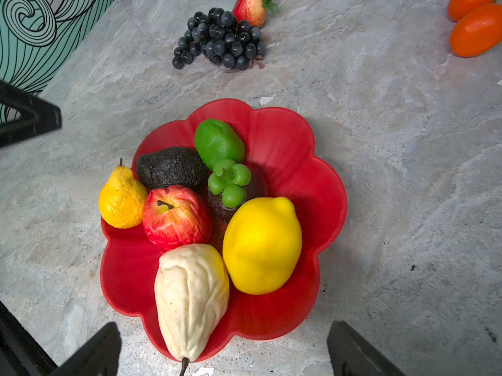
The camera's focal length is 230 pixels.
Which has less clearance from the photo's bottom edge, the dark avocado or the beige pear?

the beige pear

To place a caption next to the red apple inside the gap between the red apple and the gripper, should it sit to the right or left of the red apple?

right

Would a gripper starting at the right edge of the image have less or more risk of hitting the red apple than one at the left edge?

less

